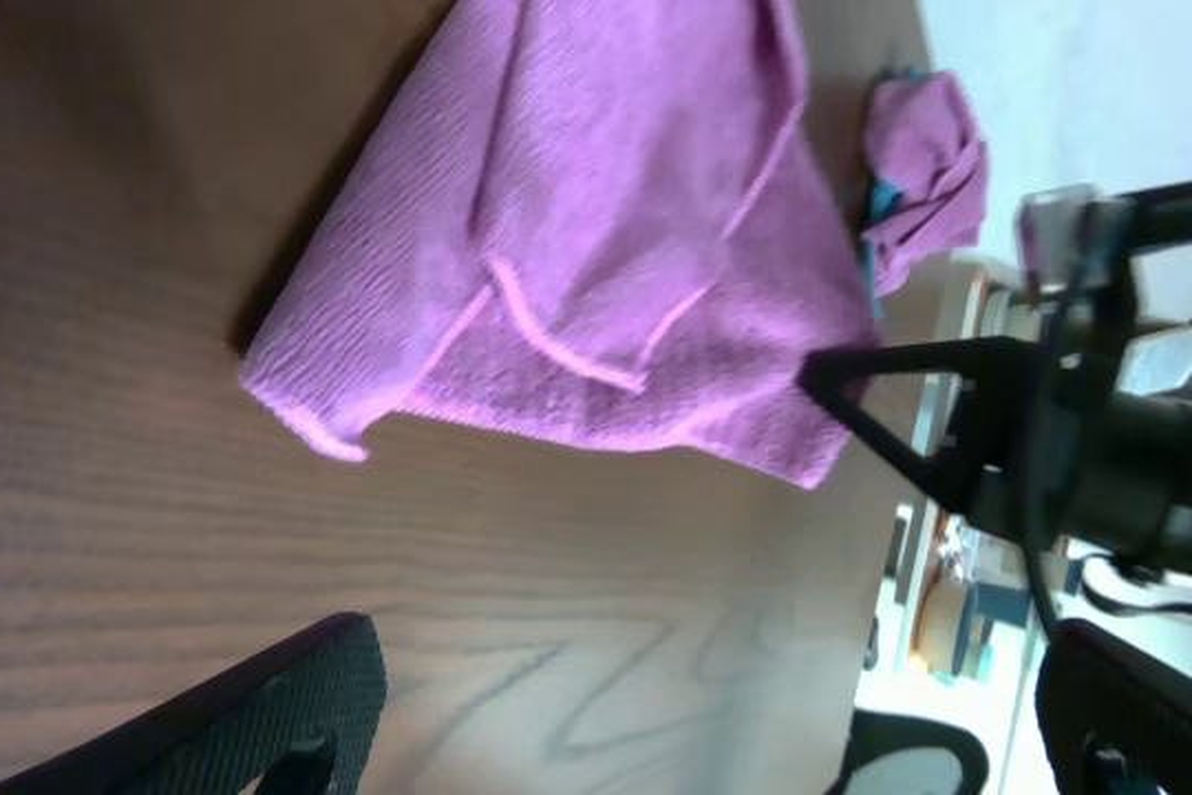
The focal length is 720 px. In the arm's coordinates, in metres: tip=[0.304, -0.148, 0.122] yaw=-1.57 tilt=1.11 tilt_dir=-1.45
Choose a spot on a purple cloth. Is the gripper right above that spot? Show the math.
Purple cloth: at (572, 285)
Spot straight below the gripper: (123, 452)
Error right in the picture: about 0.128 m
Error up in the picture: about 0.017 m
Picture right, in the arm's axes = (cos(yaw), sin(yaw)) = (cos(-1.57), sin(-1.57)) = (0.001, -1.000)
Picture up, in the arm's axes = (-sin(yaw), cos(yaw)) = (1.000, 0.001)
Move = error right * picture right + error up * picture up = 0.128 * (0.001, -1.000) + 0.017 * (1.000, 0.001) = (0.017, -0.128) m
Target = tip + move = (0.304, -0.148) + (0.017, -0.128) = (0.321, -0.276) m
Distance to move = sqrt(0.017^2 + (-0.128)^2) = 0.129 m
Lined up (within 0.02 m)? 0.129 >= 0.02, so no
